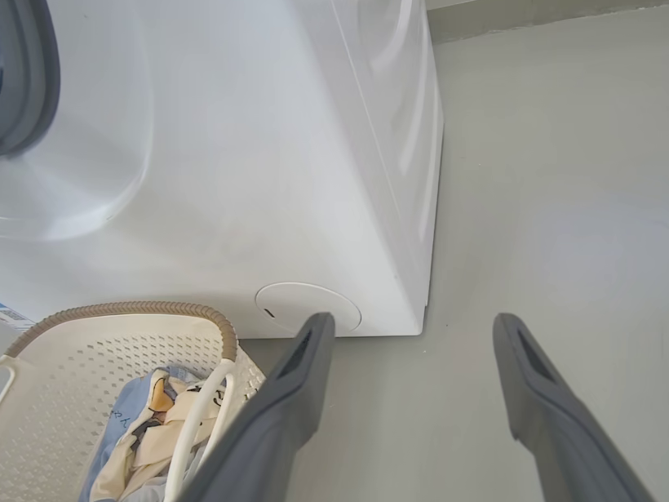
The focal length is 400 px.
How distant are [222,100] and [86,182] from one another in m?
0.179

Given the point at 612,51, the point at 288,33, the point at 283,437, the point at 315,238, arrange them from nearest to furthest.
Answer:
the point at 283,437
the point at 288,33
the point at 315,238
the point at 612,51

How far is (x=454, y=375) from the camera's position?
1.262 ft

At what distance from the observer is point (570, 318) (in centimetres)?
37.3

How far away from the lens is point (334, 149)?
0.238m

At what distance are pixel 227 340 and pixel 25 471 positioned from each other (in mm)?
282

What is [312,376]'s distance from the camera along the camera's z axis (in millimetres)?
83

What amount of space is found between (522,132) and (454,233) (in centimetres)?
22.0

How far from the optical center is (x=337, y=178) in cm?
25.6

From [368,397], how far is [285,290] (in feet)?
0.452

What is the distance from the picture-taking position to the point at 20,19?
0.239m

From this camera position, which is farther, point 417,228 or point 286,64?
point 417,228

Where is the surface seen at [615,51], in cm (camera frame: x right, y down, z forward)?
(48.1, -34.6, 62.2)

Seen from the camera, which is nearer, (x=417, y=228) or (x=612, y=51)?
(x=417, y=228)

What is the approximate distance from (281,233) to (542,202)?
34.8 centimetres

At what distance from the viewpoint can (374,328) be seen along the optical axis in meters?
0.416

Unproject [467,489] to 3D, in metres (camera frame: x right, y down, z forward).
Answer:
(0.110, 0.201, 0.319)

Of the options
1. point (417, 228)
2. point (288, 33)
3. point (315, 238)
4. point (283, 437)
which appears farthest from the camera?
point (417, 228)

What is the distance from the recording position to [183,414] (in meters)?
0.406

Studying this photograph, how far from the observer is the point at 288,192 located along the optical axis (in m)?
0.277

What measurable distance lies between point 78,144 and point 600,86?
68.3 cm

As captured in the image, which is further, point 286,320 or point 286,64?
point 286,320

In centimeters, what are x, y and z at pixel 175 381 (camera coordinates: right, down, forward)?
(-16.4, 13.7, 44.6)
